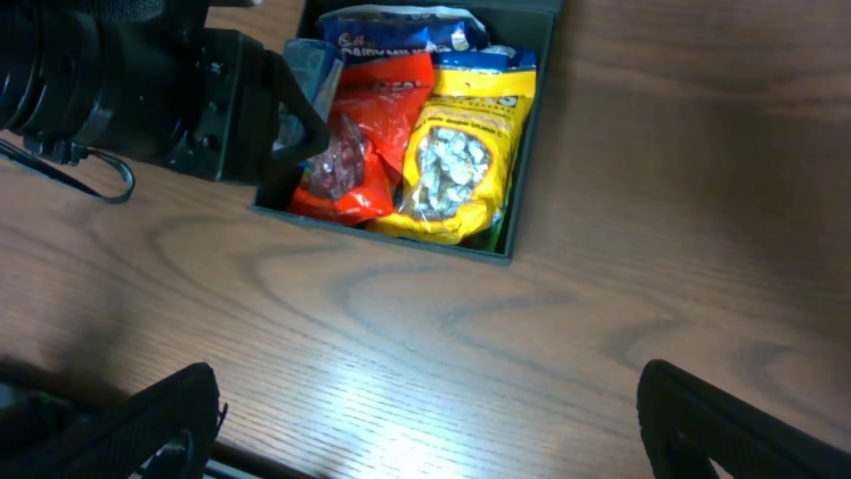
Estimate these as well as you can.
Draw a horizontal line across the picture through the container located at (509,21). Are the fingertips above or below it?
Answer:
Below
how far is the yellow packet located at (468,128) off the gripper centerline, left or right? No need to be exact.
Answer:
Right: 33 millimetres
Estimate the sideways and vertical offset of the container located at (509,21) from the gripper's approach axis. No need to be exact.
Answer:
Right: 64 millimetres and up: 84 millimetres
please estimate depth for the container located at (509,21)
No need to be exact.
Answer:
319 millimetres
